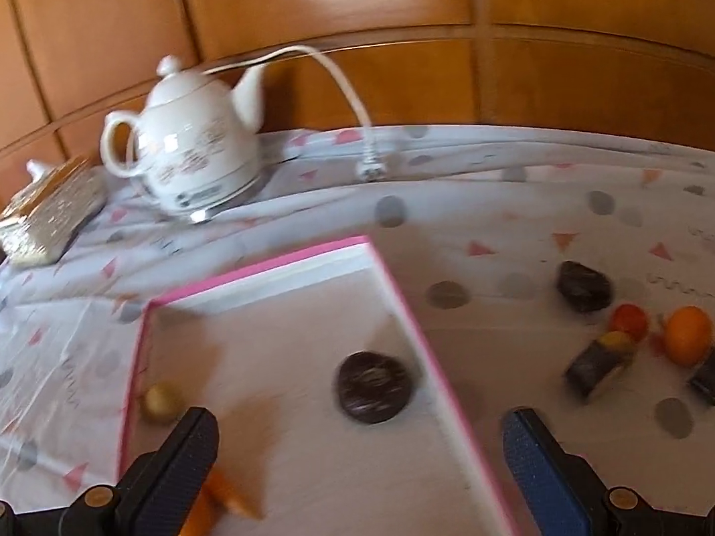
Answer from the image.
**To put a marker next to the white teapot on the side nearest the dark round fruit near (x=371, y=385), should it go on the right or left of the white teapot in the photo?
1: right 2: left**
1

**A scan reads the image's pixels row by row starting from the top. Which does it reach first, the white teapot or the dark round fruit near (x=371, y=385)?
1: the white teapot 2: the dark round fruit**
1

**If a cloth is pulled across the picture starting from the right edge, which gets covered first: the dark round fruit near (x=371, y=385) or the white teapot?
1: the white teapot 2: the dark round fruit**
2

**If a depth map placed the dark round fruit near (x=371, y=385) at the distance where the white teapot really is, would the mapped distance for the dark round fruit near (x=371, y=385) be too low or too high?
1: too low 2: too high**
2

